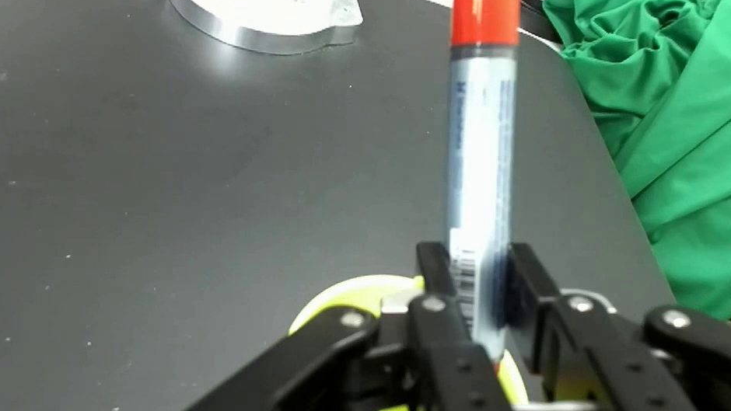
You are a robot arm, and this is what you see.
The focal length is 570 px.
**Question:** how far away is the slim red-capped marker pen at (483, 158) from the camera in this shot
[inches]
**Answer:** 6.1 inches.

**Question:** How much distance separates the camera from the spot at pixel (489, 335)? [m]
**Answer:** 0.161 metres.

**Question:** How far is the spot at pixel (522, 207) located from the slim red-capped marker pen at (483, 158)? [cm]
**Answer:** 29.9 centimetres.

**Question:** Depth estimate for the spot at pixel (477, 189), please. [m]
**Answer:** 0.155 metres.

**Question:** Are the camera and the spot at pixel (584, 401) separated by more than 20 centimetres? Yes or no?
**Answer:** No.

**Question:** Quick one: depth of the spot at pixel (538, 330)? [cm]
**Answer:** 13.6 centimetres.

